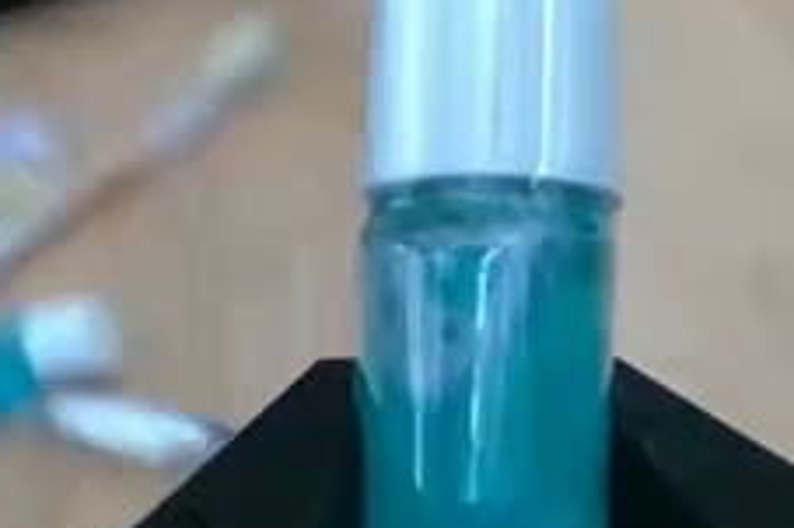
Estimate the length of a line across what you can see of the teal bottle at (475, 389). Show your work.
Real span ≈ 1.8 cm
Edges: (362, 388), (607, 391)
Span in pixels = √((607 − 362)² + (391 − 388)²) = 245 px
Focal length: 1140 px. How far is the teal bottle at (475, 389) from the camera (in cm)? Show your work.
Distance = focal length × real span ÷ span in pixels = 1140 × 1.8 ÷ 245 = 8.4 cm
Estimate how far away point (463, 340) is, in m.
0.083
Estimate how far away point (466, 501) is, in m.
0.080
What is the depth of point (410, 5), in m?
0.092
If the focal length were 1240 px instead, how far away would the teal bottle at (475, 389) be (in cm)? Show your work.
Distance = focal length × real span ÷ span in pixels = 1240 × 1.8 ÷ 245 = 9.1 cm
